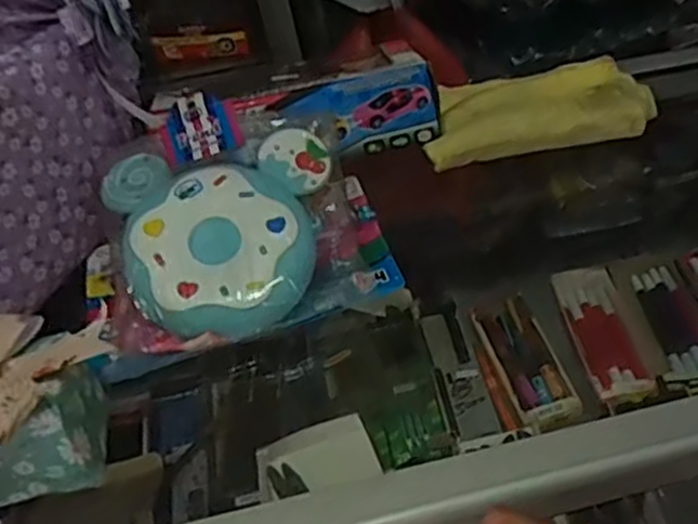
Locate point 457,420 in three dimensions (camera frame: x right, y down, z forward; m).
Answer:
(0.093, 0.135, 0.617)

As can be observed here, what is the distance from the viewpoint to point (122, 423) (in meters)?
0.672

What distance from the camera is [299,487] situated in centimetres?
56.5

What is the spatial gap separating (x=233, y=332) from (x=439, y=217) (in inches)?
48.63

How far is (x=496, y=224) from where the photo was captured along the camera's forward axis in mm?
1627

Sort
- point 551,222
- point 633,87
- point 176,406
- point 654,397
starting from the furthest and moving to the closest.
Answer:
point 551,222 > point 176,406 > point 654,397 > point 633,87

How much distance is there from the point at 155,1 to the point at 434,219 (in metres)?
0.706

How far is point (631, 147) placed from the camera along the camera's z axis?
146.5 cm

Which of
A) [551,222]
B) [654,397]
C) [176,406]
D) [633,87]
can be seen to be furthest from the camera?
[551,222]

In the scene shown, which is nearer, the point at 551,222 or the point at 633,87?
the point at 633,87

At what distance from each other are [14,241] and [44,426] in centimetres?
15.1

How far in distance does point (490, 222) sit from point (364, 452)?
1142mm

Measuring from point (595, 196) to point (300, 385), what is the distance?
1088mm

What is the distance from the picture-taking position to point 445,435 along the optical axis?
0.604 m

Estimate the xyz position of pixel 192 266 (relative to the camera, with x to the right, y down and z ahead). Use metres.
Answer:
(-0.087, 0.003, 0.436)

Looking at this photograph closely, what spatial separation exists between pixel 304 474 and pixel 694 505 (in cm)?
29.4

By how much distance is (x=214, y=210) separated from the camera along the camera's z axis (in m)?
0.447

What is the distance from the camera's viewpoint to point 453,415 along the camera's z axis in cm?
62.3

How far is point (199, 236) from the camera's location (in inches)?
17.40

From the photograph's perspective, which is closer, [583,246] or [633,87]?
[633,87]

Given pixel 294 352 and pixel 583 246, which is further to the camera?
pixel 583 246

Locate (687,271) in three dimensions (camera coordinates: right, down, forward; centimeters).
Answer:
(33.0, 0.9, 67.3)

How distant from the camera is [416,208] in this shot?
1.606 metres
